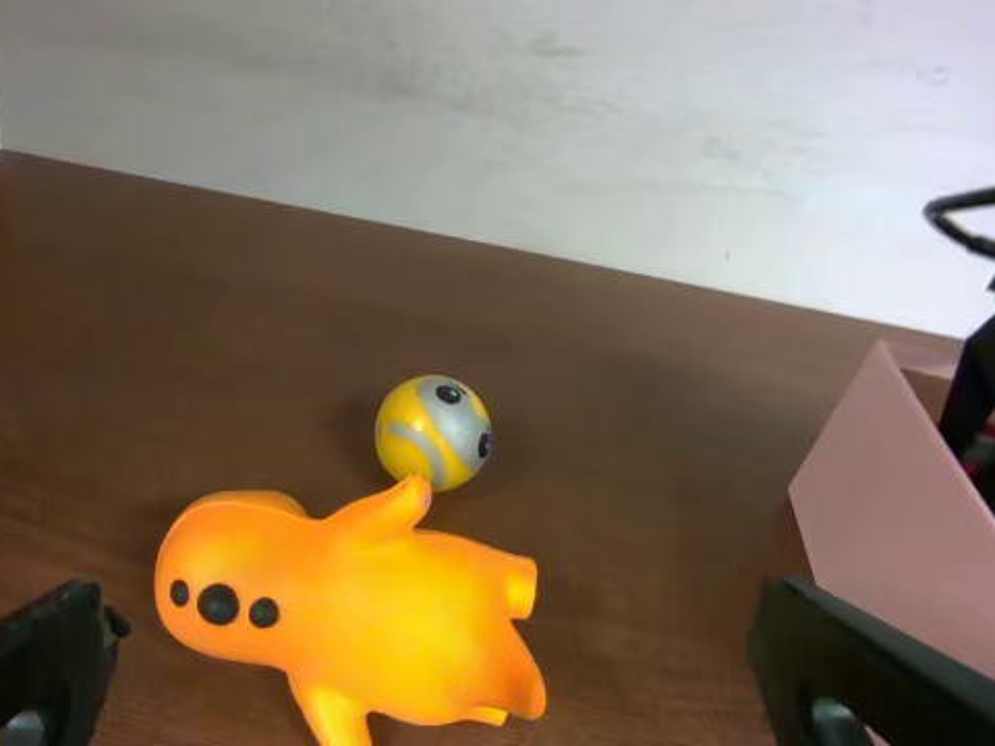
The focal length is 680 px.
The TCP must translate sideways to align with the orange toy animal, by 25 millimetres left.
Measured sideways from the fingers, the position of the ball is 3 millimetres left.
